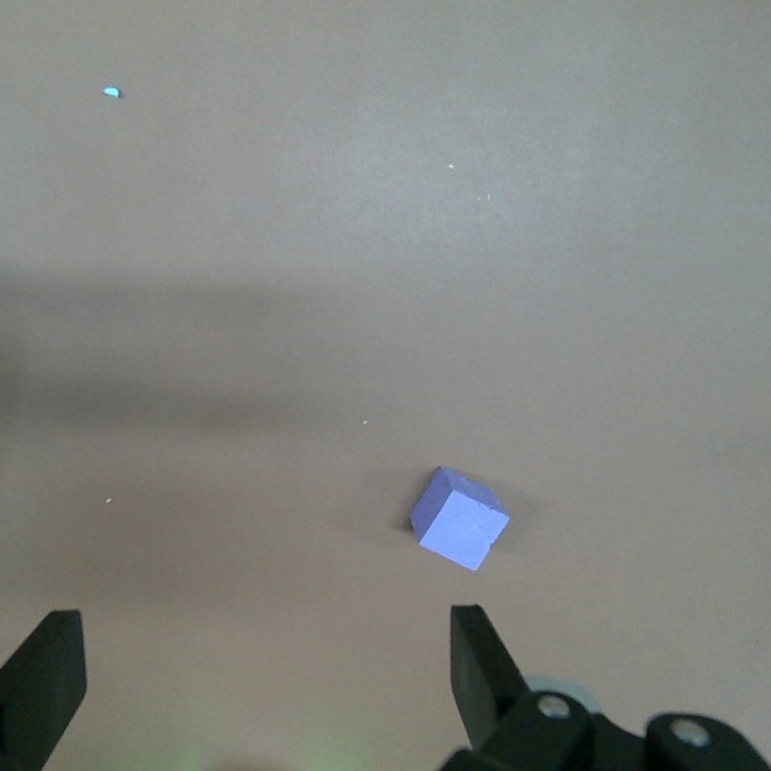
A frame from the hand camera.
Side to side, the width of the purple block at (458,518) is about 74 millimeters.
